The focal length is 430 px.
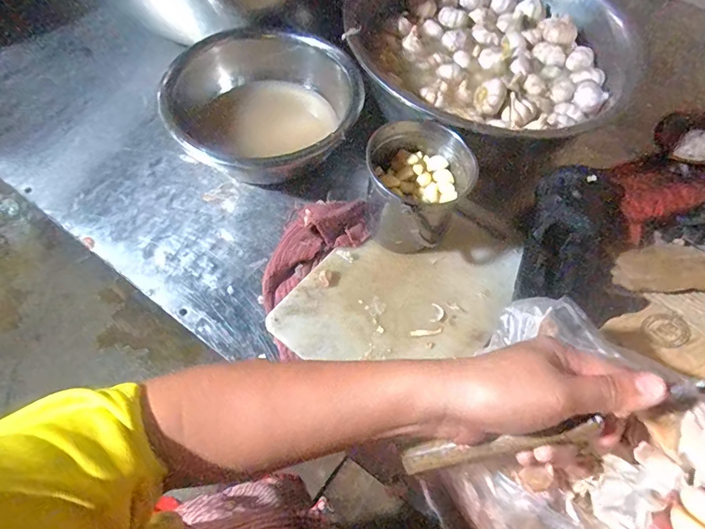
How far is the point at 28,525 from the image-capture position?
0.641ft

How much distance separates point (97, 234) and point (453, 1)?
70.3 centimetres

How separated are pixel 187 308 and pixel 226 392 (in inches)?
12.78

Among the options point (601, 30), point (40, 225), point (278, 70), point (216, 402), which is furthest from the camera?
point (40, 225)

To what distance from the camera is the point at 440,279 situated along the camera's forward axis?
0.59 m

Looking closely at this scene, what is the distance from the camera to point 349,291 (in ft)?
1.87

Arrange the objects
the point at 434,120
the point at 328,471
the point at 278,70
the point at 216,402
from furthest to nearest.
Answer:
the point at 328,471, the point at 278,70, the point at 434,120, the point at 216,402

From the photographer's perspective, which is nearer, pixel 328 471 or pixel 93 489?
pixel 93 489

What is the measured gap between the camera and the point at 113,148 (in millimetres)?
717

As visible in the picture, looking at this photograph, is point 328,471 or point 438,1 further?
point 328,471

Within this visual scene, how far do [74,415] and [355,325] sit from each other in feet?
1.09

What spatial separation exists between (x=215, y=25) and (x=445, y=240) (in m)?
0.54

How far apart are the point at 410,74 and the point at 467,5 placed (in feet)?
0.71

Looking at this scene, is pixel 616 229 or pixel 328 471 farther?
pixel 328 471

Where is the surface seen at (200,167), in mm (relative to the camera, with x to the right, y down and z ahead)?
(-241, -154, 676)

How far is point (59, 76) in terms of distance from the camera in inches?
30.58

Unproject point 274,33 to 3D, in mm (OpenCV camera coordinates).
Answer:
(-123, -363, 665)

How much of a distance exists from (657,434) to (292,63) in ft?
2.17

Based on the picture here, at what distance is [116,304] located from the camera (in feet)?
4.70

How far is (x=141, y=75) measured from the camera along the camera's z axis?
83.3cm

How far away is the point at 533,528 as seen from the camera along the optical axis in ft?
1.13

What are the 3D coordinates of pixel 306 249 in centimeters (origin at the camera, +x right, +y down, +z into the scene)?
(-6.4, -2.1, 59.3)

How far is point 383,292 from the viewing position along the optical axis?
0.57m
